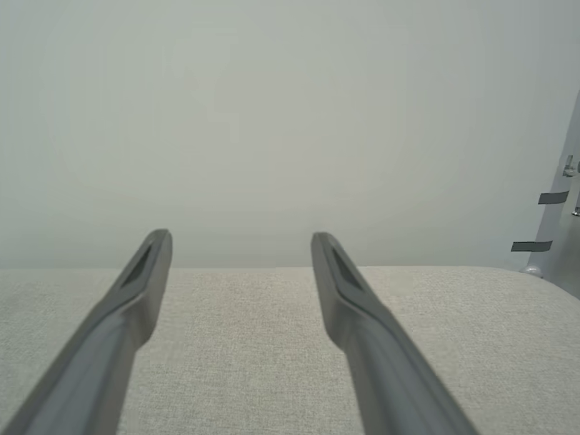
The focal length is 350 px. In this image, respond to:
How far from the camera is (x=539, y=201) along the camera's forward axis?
660 mm

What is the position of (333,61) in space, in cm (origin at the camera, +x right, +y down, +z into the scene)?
(6.6, -24.4, 55.7)

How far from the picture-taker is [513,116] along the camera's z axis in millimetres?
596

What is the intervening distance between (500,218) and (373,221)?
21.2cm

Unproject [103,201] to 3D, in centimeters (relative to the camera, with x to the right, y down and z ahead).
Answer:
(-38.3, -3.2, 67.2)

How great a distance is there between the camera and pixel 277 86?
57.4cm

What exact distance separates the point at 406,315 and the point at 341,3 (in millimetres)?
439

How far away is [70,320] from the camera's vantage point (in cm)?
36.4

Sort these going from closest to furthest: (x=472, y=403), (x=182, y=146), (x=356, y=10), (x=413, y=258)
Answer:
(x=472, y=403)
(x=356, y=10)
(x=182, y=146)
(x=413, y=258)

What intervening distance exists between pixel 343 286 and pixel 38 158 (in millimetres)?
763

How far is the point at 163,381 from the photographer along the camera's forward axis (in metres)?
0.299

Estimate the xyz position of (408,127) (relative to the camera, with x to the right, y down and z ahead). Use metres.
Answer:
(0.190, -0.147, 0.604)

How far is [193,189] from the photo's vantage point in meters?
0.658

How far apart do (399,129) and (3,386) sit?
2.042ft

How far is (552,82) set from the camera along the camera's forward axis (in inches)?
22.56

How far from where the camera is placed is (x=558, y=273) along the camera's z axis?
1268 mm

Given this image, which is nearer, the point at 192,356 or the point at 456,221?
the point at 192,356

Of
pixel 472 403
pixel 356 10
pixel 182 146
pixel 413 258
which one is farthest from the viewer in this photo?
pixel 413 258

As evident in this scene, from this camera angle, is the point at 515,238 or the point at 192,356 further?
the point at 515,238

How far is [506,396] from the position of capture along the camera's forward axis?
31.2 cm

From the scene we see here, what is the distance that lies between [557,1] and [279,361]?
60.8 centimetres

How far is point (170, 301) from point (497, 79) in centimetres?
57.3

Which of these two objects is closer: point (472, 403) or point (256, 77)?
point (472, 403)
